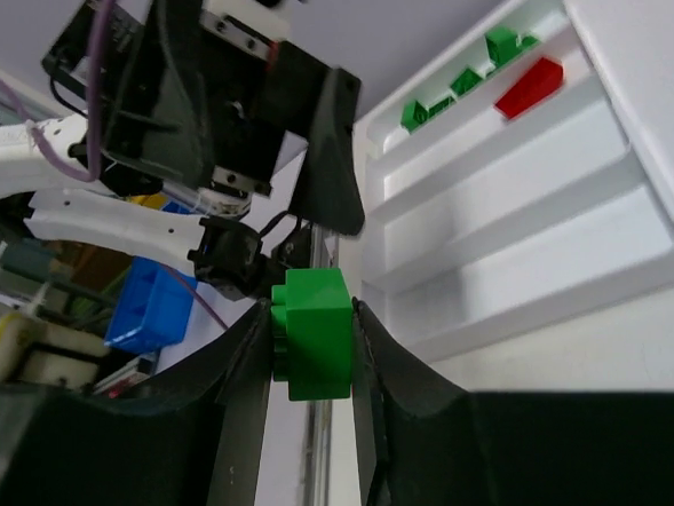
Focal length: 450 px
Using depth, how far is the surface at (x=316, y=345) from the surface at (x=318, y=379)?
0.011 m
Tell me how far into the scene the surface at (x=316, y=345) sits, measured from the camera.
0.130 m
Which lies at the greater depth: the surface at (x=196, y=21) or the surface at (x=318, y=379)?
the surface at (x=196, y=21)
